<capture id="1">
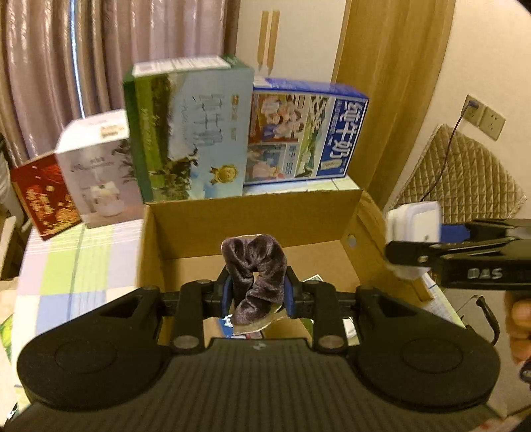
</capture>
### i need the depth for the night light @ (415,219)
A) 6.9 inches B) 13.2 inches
A

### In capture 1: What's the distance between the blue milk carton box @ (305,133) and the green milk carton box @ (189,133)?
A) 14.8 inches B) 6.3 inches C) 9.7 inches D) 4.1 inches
C

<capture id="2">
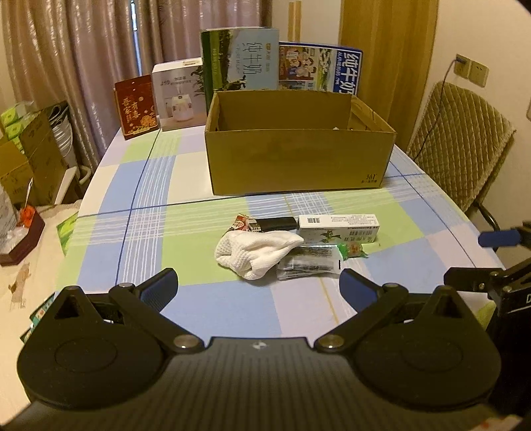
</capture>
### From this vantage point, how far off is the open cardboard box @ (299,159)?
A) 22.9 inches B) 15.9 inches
B

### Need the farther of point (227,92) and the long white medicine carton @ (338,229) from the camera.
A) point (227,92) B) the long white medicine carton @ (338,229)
A

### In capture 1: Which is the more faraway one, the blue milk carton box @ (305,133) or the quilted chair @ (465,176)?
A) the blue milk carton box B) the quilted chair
B

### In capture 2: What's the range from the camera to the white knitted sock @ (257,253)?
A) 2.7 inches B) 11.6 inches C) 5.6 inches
B

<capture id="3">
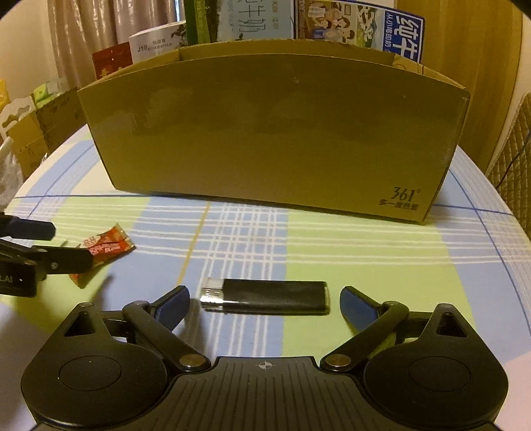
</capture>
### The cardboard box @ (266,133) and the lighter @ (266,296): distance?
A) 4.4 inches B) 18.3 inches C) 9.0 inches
A

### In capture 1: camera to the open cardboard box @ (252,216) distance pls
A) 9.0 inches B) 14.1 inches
B

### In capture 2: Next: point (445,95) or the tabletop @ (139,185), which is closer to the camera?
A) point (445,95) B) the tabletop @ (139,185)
B

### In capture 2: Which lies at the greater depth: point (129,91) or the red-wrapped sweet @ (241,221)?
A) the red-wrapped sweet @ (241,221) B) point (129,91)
B

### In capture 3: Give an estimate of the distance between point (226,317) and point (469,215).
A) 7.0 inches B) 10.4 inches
B

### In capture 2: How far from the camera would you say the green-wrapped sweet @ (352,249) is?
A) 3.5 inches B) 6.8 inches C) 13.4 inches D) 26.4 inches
C

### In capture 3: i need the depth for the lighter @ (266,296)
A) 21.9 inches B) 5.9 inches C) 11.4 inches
B

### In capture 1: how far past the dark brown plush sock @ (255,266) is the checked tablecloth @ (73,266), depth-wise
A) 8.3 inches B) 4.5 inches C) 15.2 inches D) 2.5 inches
A

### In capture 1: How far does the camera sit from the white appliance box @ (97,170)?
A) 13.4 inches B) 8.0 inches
A

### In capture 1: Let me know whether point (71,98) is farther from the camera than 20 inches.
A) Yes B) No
A

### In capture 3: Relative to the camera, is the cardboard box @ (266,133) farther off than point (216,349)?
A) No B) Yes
B

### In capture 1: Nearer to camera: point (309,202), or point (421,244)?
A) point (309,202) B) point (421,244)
B

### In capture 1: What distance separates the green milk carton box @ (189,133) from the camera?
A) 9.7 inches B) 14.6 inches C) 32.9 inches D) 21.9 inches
B

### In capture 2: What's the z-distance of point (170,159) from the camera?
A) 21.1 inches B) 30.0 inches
A

